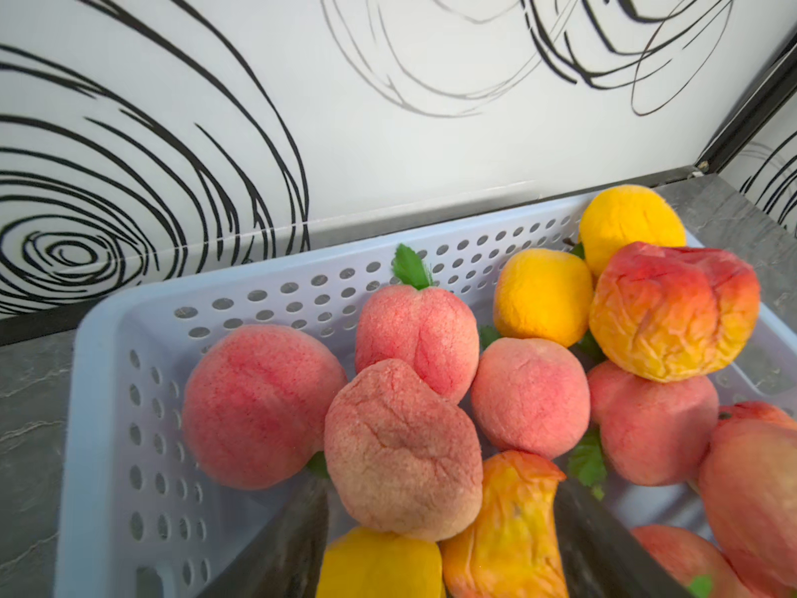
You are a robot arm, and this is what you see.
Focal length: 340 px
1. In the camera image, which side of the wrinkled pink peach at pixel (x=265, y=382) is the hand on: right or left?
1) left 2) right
2
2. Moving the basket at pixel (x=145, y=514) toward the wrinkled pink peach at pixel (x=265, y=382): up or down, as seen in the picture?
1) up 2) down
1
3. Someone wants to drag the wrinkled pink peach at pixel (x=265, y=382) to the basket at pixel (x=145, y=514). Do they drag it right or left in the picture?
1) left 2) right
1
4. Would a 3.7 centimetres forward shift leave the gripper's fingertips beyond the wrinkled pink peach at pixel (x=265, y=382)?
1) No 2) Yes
1
